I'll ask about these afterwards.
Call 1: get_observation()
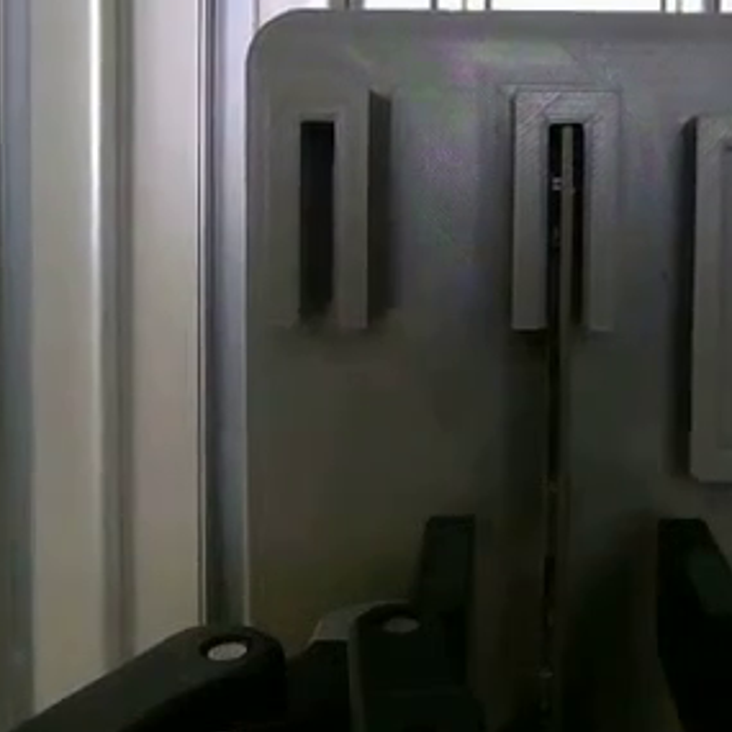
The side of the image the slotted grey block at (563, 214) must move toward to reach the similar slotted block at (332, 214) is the left.
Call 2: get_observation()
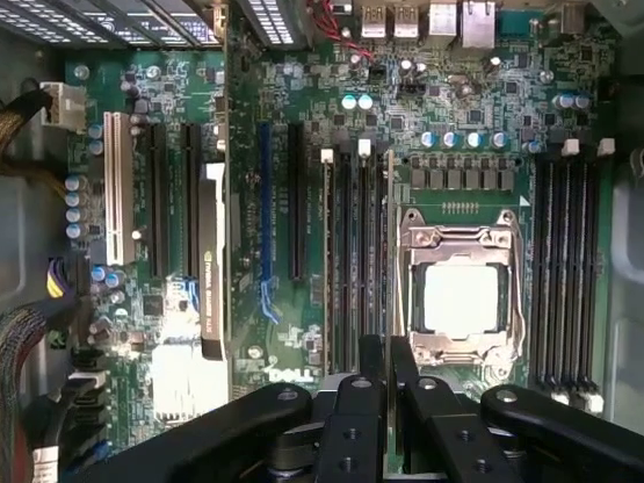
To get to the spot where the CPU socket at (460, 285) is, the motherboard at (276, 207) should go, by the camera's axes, 0.11 m right, 0.05 m down and 0.00 m back.
